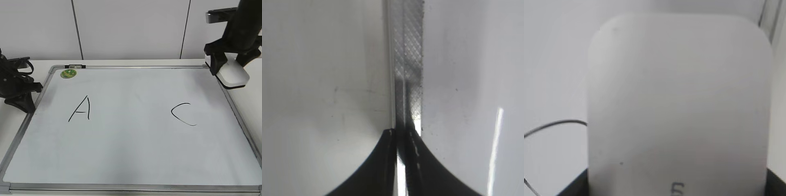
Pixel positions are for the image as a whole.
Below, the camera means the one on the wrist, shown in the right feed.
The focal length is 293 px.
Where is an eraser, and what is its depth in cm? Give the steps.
Pixel: (677, 129)
Opposite edges: (588, 146), (767, 146)
Span in the image = 767 − 588 = 179 px
True span ≈ 5.9 cm
Depth = focal length × true span ÷ span in the image = 293 × 5.9 ÷ 179 = 9.7 cm
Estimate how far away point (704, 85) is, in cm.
9.3
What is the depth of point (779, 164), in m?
0.259
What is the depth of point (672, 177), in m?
0.097
